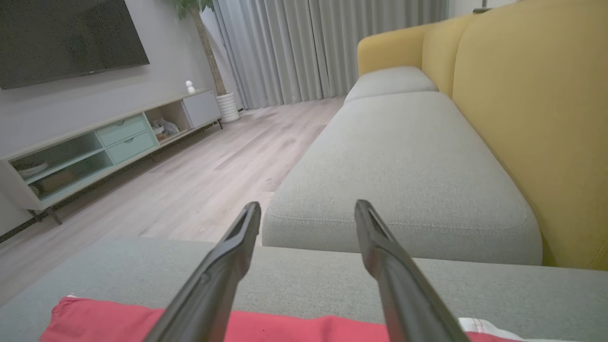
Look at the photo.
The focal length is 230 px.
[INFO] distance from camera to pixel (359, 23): 2.85 metres
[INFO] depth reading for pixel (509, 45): 0.59 metres
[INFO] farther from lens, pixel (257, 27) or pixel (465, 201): Pixel (257, 27)
